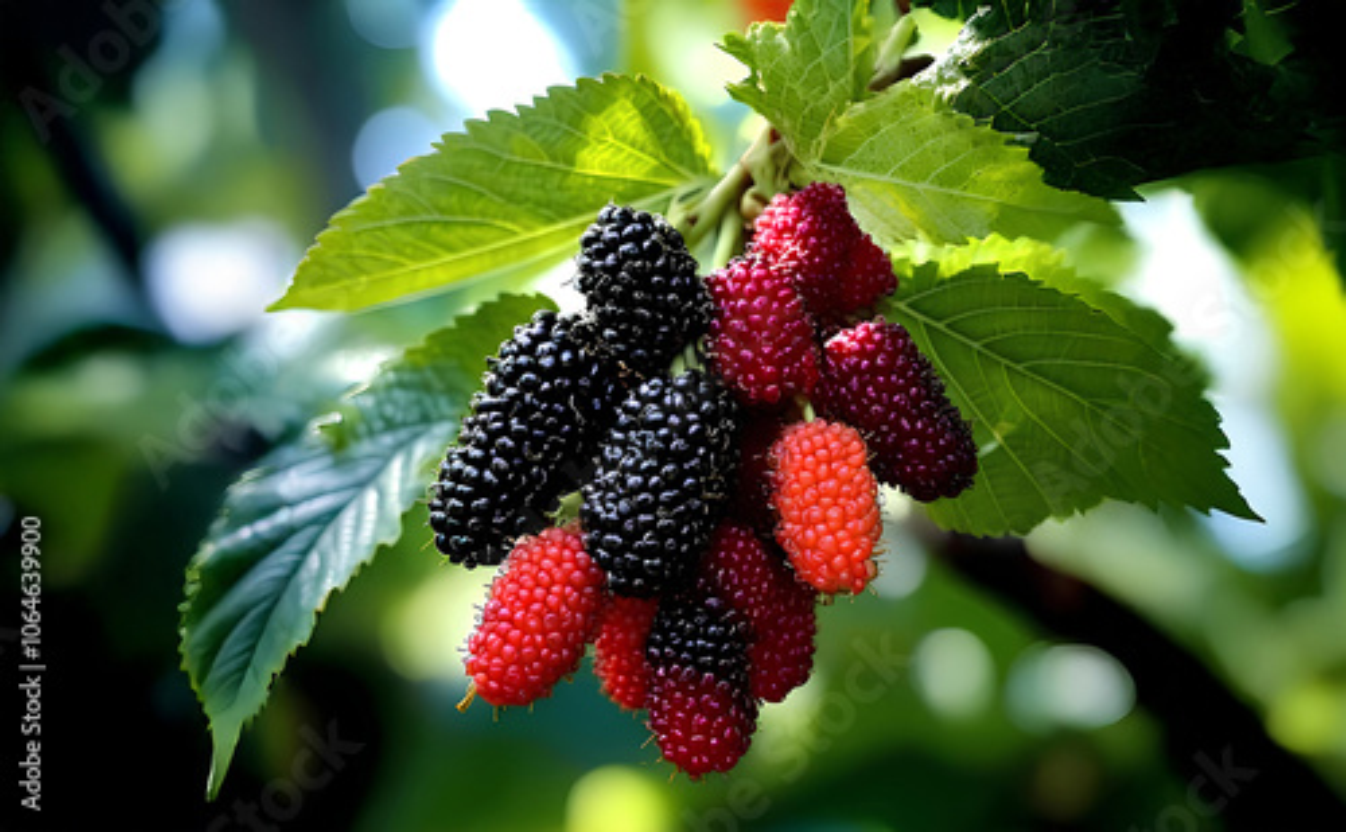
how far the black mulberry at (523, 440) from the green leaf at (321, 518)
4.4 cm
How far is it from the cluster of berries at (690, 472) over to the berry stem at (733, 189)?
3.6 cm
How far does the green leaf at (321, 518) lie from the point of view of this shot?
17.5 cm
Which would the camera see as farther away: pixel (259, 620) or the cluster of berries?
pixel (259, 620)
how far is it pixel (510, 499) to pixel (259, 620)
4.0 cm
